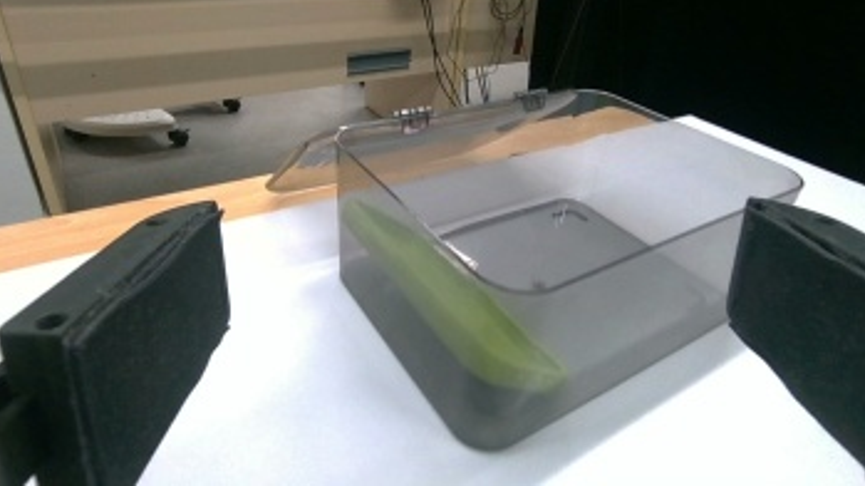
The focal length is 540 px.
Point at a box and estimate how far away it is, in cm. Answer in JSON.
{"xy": [541, 209], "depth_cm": 44.7}
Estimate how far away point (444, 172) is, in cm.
39.0
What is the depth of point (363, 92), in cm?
240.9
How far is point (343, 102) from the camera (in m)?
2.338
